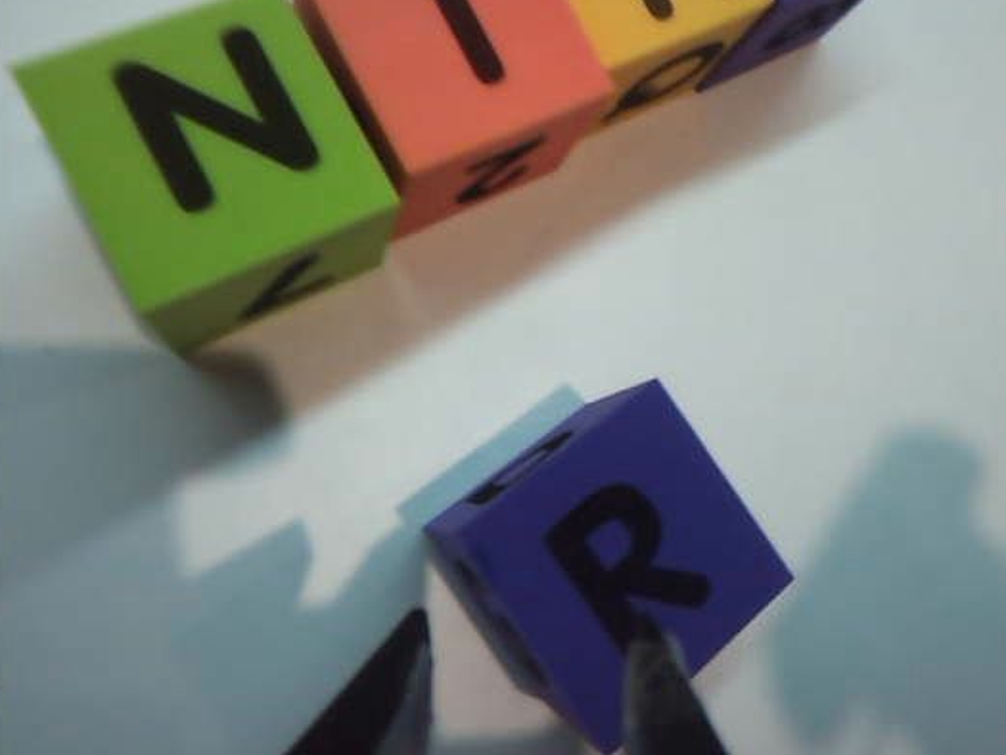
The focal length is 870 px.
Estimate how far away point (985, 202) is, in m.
0.286
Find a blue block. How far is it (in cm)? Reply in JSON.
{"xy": [614, 520], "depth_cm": 17.0}
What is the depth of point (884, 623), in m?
0.240
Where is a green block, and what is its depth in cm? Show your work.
Position in the image: (230, 184)
Edge pixels: (87, 219), (339, 95)
Apparent size = √((339 - 87)² + (219 - 95)²) = 281 px
True size ≈ 5.0 cm
Distance = focal length × true size / apparent size = 870 × 5.0 / 281 = 15.5 cm
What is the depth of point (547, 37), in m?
0.189
